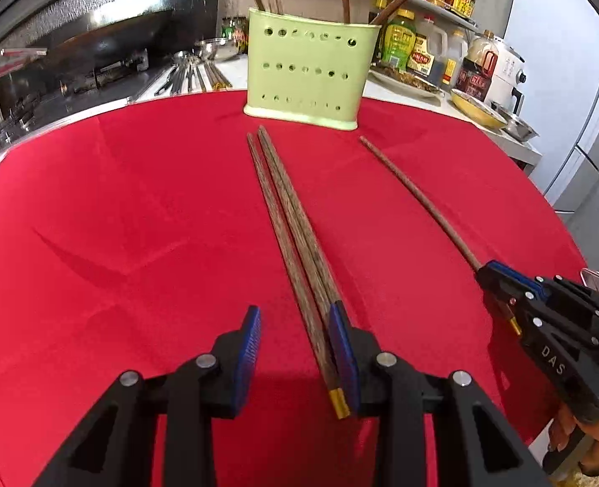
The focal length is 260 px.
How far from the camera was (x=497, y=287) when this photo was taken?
0.142 metres

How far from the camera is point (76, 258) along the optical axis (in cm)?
13.2

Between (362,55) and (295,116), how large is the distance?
4.24 inches

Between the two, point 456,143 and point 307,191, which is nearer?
point 307,191

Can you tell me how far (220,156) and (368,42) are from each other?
195 mm

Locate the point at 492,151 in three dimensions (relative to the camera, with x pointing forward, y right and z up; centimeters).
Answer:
(35.7, 36.0, 17.4)

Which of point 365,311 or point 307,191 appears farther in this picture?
point 307,191

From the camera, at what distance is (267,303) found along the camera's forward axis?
0.448 ft

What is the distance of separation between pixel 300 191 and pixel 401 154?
0.480 feet

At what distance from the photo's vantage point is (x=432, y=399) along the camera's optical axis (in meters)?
0.063

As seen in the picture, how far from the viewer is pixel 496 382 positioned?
11.4 centimetres

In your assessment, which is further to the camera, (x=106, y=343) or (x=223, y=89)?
(x=223, y=89)

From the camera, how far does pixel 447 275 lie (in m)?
0.165

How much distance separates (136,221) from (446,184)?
0.295 meters

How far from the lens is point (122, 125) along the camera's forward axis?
9.87 inches

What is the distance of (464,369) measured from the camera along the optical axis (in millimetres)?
121

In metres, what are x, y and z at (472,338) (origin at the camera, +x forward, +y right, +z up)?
(0.135, 0.116, -0.062)

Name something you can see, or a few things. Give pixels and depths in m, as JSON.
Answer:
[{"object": "red-covered tabletop", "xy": [127, 220], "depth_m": 0.159}]
